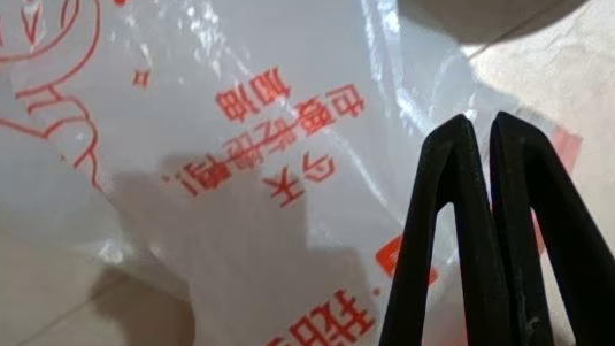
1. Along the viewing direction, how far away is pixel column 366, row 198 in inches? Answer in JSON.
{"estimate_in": 18.3}
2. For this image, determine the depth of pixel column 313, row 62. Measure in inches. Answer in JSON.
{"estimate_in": 18.2}
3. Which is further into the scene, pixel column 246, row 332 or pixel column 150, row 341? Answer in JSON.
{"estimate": "pixel column 150, row 341"}
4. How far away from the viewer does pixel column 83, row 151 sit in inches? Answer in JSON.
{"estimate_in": 16.3}
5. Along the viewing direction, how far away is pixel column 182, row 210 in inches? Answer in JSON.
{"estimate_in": 16.1}
